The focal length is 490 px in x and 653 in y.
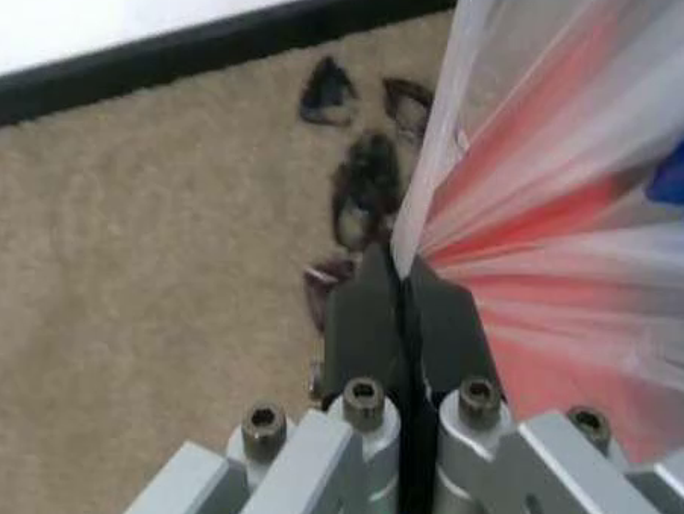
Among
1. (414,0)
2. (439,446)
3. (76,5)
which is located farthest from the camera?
(414,0)

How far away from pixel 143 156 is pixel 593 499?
0.487 m

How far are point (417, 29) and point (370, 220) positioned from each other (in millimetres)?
172

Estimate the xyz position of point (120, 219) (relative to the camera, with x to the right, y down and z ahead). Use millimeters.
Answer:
(-210, -27, 467)

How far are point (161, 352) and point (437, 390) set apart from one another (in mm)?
396

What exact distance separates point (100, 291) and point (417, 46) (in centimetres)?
36.6

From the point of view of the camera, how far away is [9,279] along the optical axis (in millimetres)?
445

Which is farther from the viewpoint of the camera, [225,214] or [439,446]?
[225,214]

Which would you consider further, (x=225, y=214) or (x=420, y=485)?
(x=225, y=214)

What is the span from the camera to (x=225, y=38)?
47.8 centimetres

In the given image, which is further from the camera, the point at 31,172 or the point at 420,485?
the point at 31,172

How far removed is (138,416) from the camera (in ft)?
1.401

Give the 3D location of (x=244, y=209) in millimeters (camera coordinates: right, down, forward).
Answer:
(-95, -34, 481)

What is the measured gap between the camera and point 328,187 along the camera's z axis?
491mm

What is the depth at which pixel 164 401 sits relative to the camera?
432mm

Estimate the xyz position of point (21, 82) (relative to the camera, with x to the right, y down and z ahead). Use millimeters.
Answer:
(-289, -118, 445)

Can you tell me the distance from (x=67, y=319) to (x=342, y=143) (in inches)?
11.22

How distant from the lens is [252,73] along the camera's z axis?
512 mm

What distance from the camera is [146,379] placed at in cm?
43.5

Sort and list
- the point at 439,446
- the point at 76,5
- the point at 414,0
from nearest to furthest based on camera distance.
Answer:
the point at 439,446, the point at 76,5, the point at 414,0

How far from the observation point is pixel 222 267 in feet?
1.531

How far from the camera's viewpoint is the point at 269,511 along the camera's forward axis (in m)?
0.065

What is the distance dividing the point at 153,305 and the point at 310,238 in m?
0.152
